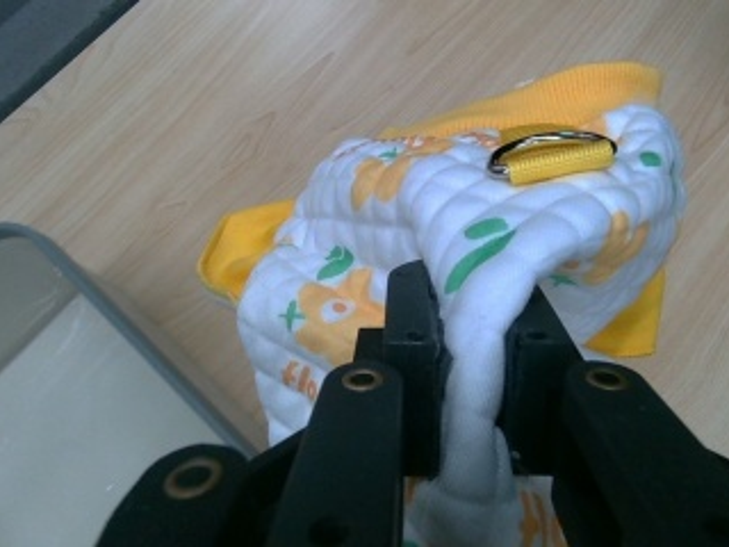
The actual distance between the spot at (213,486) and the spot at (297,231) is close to 0.114 metres.
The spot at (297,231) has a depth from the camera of 0.165 metres.
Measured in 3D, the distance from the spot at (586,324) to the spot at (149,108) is 0.398 metres.
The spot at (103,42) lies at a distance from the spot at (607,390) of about 0.512 metres.
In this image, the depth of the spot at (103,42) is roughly 0.448 metres.
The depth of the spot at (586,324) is 0.136 metres.
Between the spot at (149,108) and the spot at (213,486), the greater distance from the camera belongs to the spot at (149,108).
